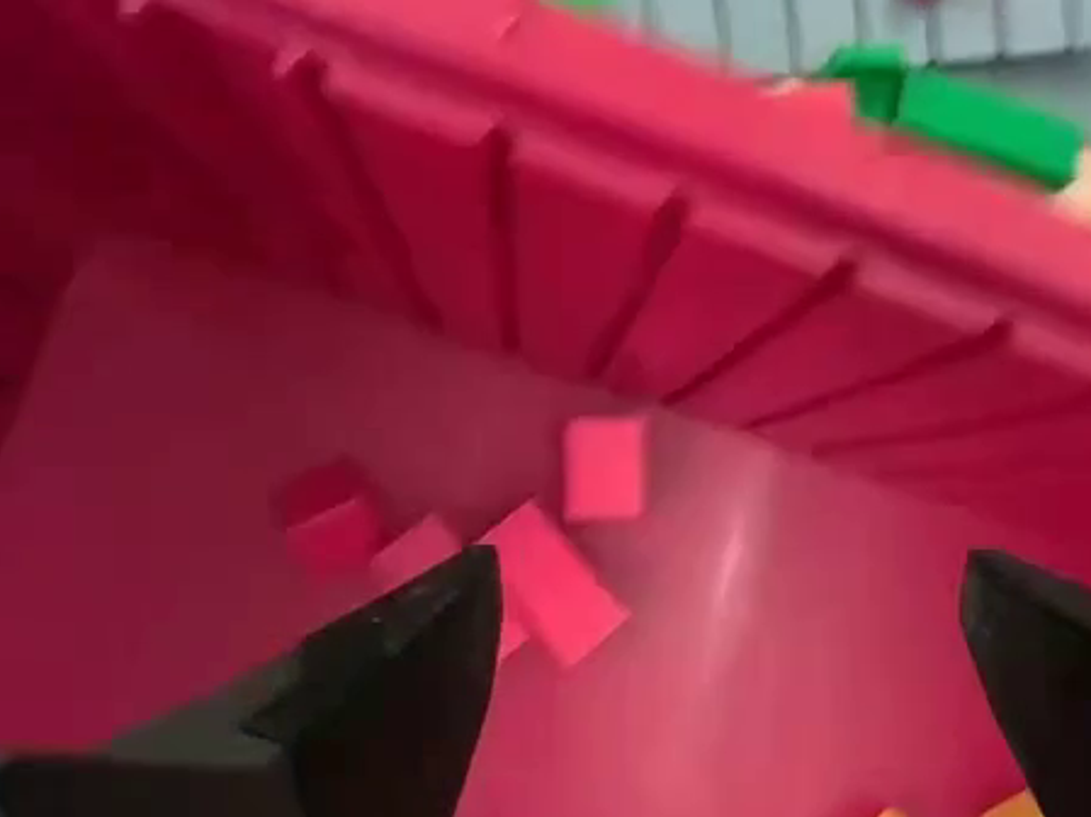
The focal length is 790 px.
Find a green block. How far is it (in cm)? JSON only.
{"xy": [965, 117], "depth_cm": 34.6}
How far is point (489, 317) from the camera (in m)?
0.263
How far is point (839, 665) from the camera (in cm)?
33.6
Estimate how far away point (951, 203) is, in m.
0.137
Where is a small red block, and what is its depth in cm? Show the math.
Pixel: (329, 519)
Endpoints: (314, 471), (348, 572)
Apparent span = sqrt((348 - 314)^2 + (572 - 471)^2) = 107 px
Real span: about 4.1 cm
Distance from the camera = focal length * real span / apparent span = 790 * 4.1 / 107 = 30.3 cm
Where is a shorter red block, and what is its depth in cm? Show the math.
Pixel: (562, 604)
Endpoints: (497, 528), (596, 644)
Apparent span = sqrt((596 - 497)^2 + (644 - 528)^2) = 153 px
Real span: about 5.9 cm
Distance from the camera = focal length * real span / apparent span = 790 * 5.9 / 153 = 30.5 cm
